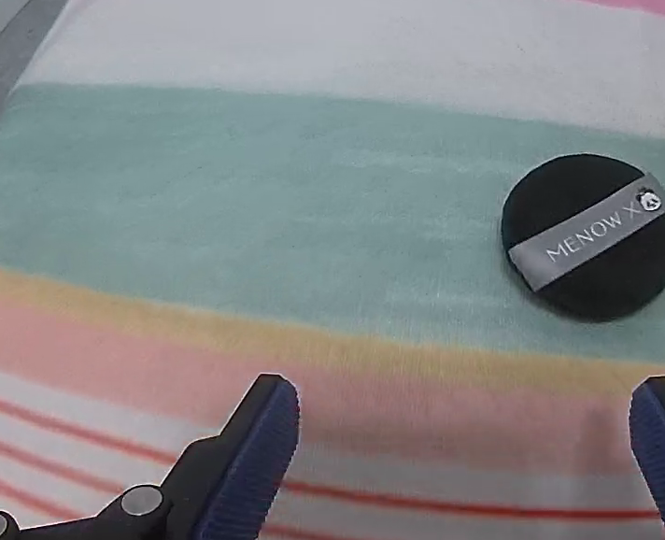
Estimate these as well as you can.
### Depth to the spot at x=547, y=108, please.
Around 186 millimetres.

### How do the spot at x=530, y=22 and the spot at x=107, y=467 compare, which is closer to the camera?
It looks like the spot at x=107, y=467 is nearer.

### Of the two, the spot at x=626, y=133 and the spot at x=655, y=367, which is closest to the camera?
The spot at x=655, y=367 is in front.

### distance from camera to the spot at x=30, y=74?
It's roughly 227 millimetres from the lens.

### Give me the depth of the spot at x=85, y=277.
It's 171 millimetres away.

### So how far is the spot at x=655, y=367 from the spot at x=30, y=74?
272 millimetres or so.

